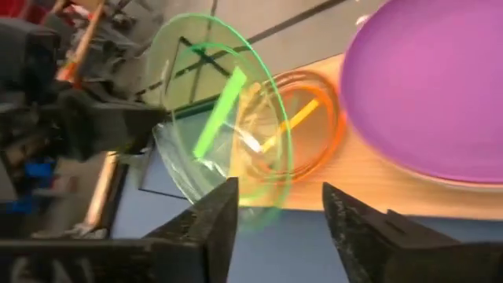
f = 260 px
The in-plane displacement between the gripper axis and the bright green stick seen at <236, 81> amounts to 20 millimeters to the left and 36 millimeters up.
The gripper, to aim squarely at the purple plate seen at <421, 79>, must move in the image up.
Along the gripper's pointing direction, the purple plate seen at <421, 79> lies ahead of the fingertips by 117 millimeters.
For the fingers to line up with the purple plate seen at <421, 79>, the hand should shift 128 millimeters to the right.
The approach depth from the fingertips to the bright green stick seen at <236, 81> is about 67 millimeters.
